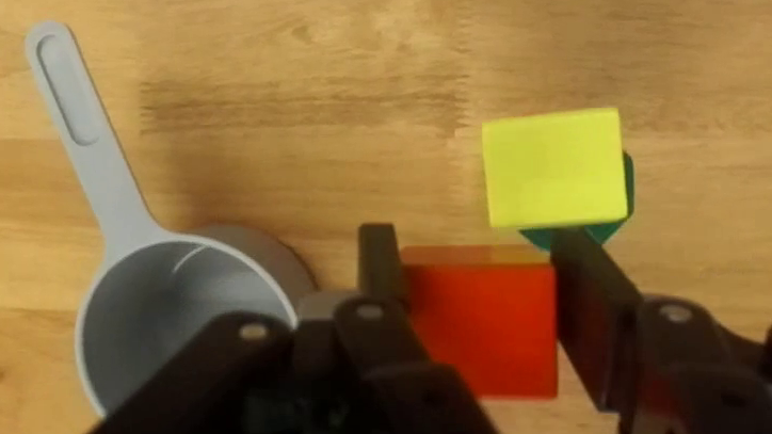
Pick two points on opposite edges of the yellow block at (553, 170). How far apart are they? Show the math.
Actual size ≈ 3.4 cm
Endpoints: (485, 177), (623, 163)
Size in the image = √((623 - 485)² + (177 - 163)²) = 139 px
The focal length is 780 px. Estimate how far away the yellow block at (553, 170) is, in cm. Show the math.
Distance = focal length · actual size / size in the image = 780 · 3.4 / 139 = 19.1 cm
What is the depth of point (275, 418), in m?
0.116
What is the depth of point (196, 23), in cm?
32.1
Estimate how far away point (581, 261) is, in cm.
14.9
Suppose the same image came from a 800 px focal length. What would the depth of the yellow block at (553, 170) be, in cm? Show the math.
Distance = focal length · actual size / size in the image = 800 · 3.4 / 139 = 19.6 cm
